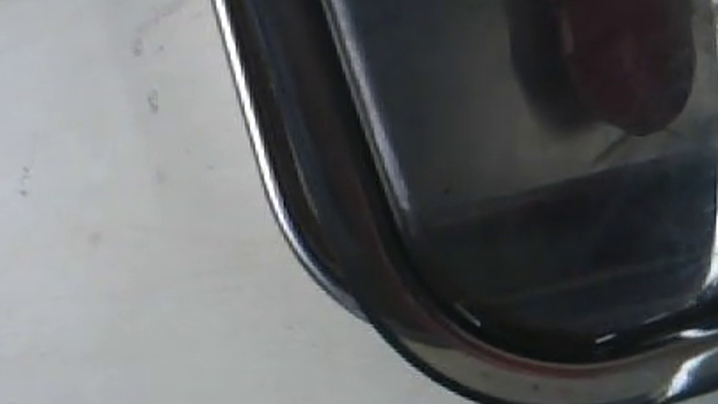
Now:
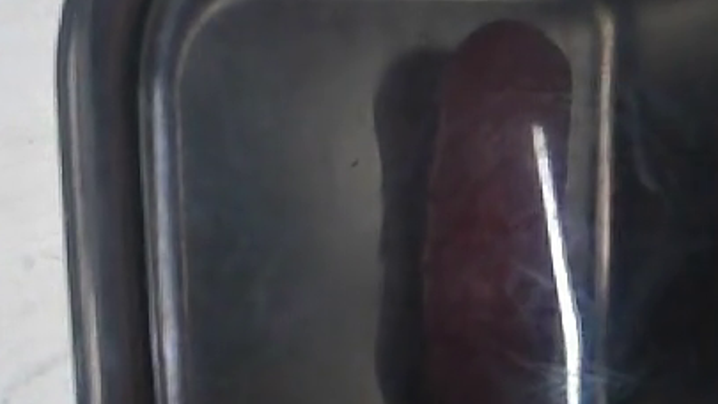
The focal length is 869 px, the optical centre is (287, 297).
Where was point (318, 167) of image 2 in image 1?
out of view
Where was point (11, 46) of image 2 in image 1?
out of view
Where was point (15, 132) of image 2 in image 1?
out of view
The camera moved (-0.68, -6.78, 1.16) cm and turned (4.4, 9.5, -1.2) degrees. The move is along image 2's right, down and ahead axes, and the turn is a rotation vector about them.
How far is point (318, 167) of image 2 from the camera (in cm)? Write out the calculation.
Same point in image 1: out of view, so can't triangulate
Estimated depth ~ 18.2 cm
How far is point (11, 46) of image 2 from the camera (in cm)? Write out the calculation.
Same point in image 1: out of view, so can't triangulate
Estimated depth ~ 18.0 cm
